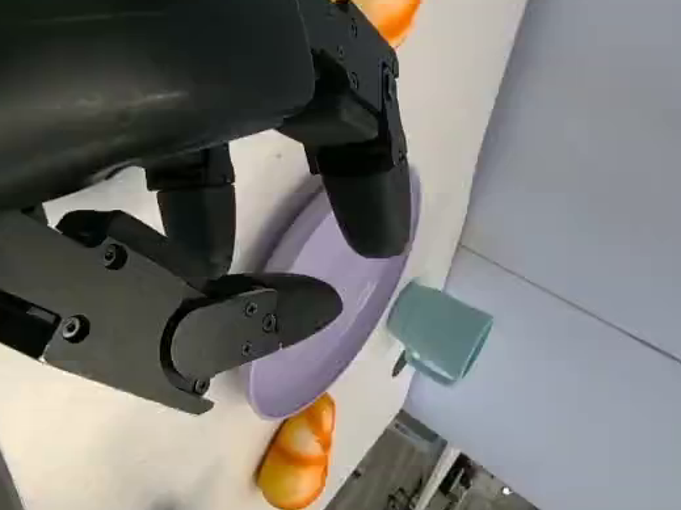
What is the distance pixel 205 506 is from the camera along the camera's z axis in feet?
1.334

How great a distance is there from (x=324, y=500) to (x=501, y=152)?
541mm

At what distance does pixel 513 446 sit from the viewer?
814 millimetres

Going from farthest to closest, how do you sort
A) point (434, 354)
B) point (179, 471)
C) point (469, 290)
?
point (469, 290) > point (434, 354) > point (179, 471)

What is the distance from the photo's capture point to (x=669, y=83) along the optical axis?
473 millimetres

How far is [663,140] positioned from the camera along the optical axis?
49.8 cm

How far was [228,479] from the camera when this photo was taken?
0.423 metres

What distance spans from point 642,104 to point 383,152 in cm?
46.2

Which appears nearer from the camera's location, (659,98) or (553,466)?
(659,98)

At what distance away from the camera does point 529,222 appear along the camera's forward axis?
2.078 ft

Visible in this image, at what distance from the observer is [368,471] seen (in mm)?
4313

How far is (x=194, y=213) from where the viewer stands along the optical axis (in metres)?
0.151

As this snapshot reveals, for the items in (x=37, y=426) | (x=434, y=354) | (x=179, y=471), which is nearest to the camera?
(x=37, y=426)

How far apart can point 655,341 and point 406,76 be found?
443 millimetres

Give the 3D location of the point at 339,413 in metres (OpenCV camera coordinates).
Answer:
(-0.002, 0.188, 0.618)

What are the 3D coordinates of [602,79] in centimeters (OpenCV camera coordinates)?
(25.8, -17.4, 50.9)

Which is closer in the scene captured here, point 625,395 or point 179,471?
point 179,471

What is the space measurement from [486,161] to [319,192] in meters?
0.368

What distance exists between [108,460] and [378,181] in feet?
0.736

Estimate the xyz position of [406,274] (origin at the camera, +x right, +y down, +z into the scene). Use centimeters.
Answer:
(7.3, 2.2, 58.9)

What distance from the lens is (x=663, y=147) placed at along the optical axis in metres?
0.500

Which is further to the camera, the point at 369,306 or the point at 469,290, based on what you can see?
the point at 469,290

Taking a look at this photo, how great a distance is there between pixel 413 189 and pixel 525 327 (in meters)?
0.394
